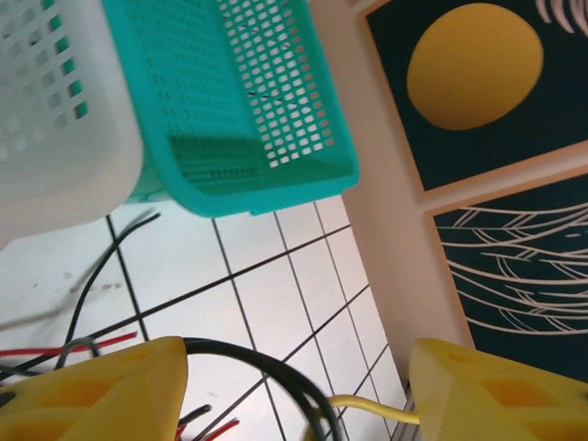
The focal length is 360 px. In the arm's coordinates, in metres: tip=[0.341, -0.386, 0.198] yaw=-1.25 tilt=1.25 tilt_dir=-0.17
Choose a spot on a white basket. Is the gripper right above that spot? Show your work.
White basket: at (70, 161)
Where the gripper would land: (3, 394)
Gap right in the image: about -0.038 m, after correcting for the viewing angle (in raw pixels, the point is right of the landing spot)
Gap up in the image: about 0.086 m
Image right, in the arm's axes = (cos(yaw), sin(yaw)) = (cos(-1.25), sin(-1.25)) = (0.315, -0.949)
Image up, in the arm's axes = (-sin(yaw), cos(yaw)) = (0.949, 0.315)
Move = gap right * image right + gap up * image up = -0.038 * (0.315, -0.949) + 0.086 * (0.949, 0.315) = (0.070, 0.063) m
New position = tip + move = (0.341, -0.386) + (0.070, 0.063) = (0.411, -0.323) m
Distance to move = sqrt(0.070^2 + 0.063^2) = 0.094 m
Lined up (within 0.02 m)? 0.094 >= 0.02, so no
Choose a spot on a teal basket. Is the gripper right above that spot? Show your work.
Teal basket: at (240, 115)
Where the gripper would land: (3, 394)
Gap right in the image: about 0.121 m
Gap up in the image: about 0.295 m
Image right, in the arm's axes = (cos(yaw), sin(yaw)) = (cos(-1.25), sin(-1.25)) = (0.315, -0.949)
Image up, in the arm's axes = (-sin(yaw), cos(yaw)) = (0.949, 0.315)
Move = gap right * image right + gap up * image up = 0.121 * (0.315, -0.949) + 0.295 * (0.949, 0.315) = (0.318, -0.022) m
New position = tip + move = (0.341, -0.386) + (0.318, -0.022) = (0.659, -0.408) m
Distance to move = sqrt(0.318^2 + (-0.022)^2) = 0.319 m
Lined up (within 0.02 m)? 0.319 >= 0.02, so no
